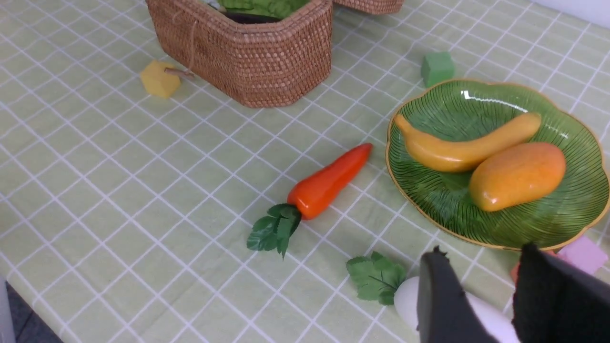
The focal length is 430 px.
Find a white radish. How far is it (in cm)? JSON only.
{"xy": [496, 323], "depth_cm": 38.7}
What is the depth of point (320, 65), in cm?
60.9
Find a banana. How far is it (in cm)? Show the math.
Location: (448, 156)
Edges: (405, 143), (525, 142)
Size in the image = √((525 − 405)² + (143 − 142)²) = 120 px
True size ≈ 13.4 cm
Depth = focal length × true size ÷ size in the image = 430 × 13.4 ÷ 120 = 48.0 cm
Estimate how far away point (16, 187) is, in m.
0.537
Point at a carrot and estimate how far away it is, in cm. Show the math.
Location: (312, 194)
Edges: (260, 250), (348, 151)
Size in the image = √((348 − 260)² + (250 − 151)²) = 132 px
True size ≈ 16.3 cm
Depth = focal length × true size ÷ size in the image = 430 × 16.3 ÷ 132 = 53.1 cm
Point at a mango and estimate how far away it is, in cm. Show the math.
Location: (517, 176)
Edges: (509, 148), (524, 203)
Size in the image = √((524 − 509)² + (203 − 148)²) = 57 px
True size ≈ 6.3 cm
Depth = focal length × true size ÷ size in the image = 430 × 6.3 ÷ 57 = 47.5 cm
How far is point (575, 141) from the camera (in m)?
0.528
